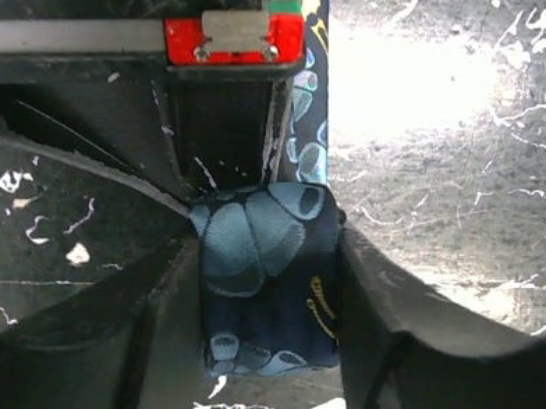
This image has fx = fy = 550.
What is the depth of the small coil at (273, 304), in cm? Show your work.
Physical size ≈ 4.3 cm
Edges: (263, 188), (280, 372)
Size in the image = √((280 − 263)² + (372 − 188)²) = 185 px
Depth = focal length × physical size ÷ size in the image = 550 × 4.3 ÷ 185 = 12.8 cm
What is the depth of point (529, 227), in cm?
17.9
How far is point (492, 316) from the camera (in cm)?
18.1
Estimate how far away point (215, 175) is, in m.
0.135
